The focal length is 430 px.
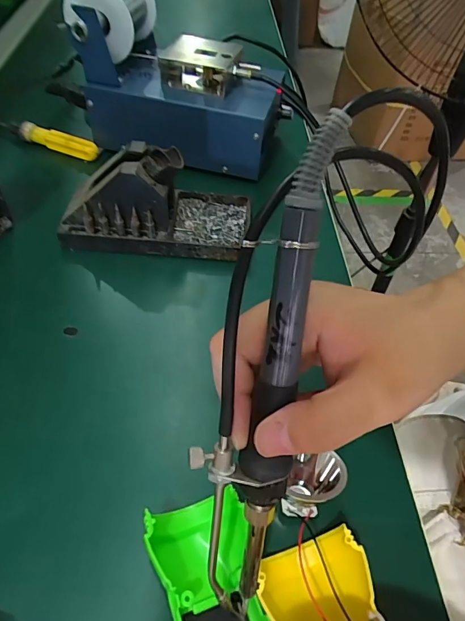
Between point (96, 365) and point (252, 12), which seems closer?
point (96, 365)

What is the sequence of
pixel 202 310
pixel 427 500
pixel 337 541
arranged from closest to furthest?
1. pixel 337 541
2. pixel 427 500
3. pixel 202 310

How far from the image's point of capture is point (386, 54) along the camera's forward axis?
0.640 metres

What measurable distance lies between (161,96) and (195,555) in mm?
376

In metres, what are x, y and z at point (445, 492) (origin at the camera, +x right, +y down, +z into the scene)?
(0.126, 0.107, 0.251)

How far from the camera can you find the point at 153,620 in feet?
0.689

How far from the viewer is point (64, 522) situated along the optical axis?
231 millimetres

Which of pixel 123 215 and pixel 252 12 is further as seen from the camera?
pixel 252 12

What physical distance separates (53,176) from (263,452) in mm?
389

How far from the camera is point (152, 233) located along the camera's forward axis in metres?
0.351

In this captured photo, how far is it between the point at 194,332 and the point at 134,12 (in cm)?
35.4

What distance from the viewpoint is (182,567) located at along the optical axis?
21.2 centimetres

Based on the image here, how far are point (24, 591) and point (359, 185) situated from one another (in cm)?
186.0

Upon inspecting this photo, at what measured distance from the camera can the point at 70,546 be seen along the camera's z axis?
0.737 feet

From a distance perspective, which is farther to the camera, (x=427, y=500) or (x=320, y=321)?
(x=427, y=500)

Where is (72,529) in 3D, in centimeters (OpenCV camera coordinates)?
(-8.6, 11.8, 22.9)

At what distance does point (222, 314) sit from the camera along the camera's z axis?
0.326 metres

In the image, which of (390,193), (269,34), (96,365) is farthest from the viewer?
(390,193)

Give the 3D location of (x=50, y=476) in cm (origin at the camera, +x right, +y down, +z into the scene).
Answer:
(-10.4, 9.5, 24.4)

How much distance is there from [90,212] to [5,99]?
464 millimetres

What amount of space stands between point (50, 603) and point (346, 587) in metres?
0.145

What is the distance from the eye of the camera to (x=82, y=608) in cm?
20.9

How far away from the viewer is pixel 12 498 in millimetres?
236
